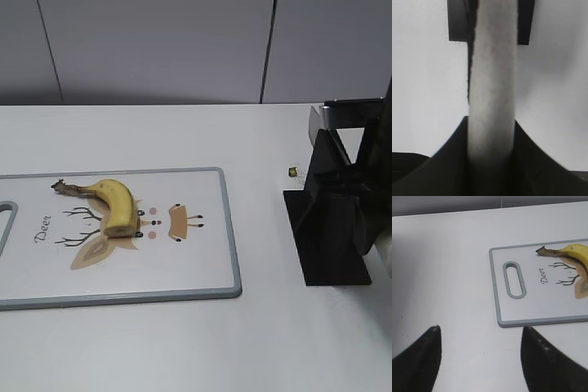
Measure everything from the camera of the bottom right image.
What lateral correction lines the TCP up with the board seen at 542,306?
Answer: right: 12.3 centimeters
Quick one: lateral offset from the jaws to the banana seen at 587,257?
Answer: right: 23.1 centimeters
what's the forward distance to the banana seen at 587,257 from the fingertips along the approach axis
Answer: roughly 33.0 centimeters
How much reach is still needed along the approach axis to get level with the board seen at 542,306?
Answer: roughly 25.5 centimeters
